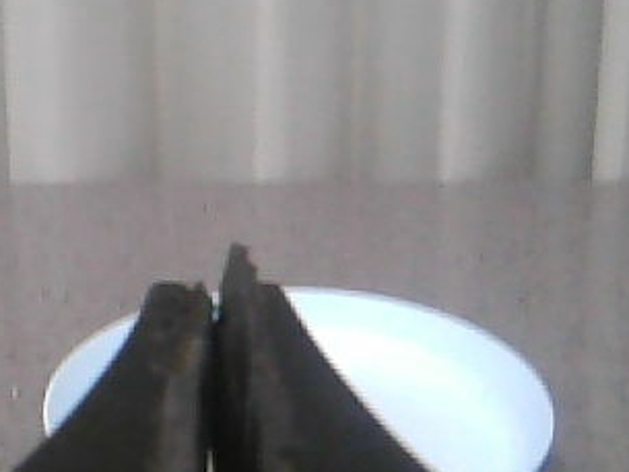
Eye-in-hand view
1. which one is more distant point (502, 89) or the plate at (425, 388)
point (502, 89)
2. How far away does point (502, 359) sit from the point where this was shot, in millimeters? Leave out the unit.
421
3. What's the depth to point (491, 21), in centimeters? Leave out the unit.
70.6
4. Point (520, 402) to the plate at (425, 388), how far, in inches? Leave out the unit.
1.8
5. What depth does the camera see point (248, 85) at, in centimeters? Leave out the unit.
71.8
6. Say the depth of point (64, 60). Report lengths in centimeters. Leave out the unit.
69.6
